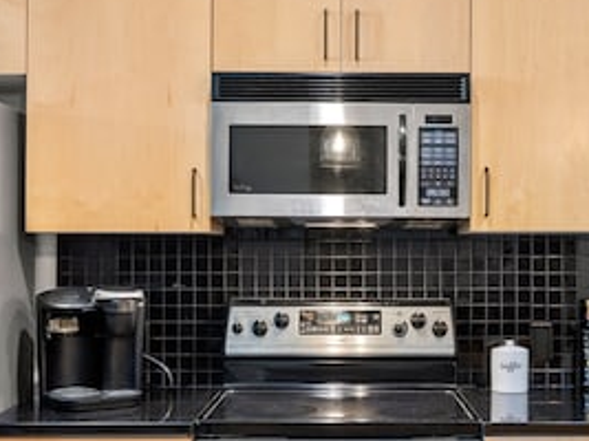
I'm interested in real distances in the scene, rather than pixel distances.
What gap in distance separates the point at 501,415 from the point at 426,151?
74cm

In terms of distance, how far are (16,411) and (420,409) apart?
1.08 metres

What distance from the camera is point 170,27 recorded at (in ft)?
9.12

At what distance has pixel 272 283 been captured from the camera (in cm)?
310

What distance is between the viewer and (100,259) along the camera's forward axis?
10.1 feet

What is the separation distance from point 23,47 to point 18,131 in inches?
9.5

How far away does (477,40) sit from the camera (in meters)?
2.80

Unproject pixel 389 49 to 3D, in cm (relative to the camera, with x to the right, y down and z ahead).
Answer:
(26, -47, 280)

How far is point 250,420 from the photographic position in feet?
8.13

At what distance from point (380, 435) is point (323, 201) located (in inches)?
26.2

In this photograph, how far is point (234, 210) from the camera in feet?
9.06

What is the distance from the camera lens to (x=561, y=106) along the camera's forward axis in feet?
9.15

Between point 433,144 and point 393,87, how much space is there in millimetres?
192

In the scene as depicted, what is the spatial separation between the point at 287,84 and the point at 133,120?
1.43 feet

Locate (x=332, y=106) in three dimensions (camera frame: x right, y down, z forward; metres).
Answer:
(0.10, -0.31, 2.78)

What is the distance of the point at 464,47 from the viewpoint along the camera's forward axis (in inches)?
110

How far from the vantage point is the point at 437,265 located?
3114 millimetres

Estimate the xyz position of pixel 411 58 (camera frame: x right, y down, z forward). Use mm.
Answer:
(318, -443, 2801)
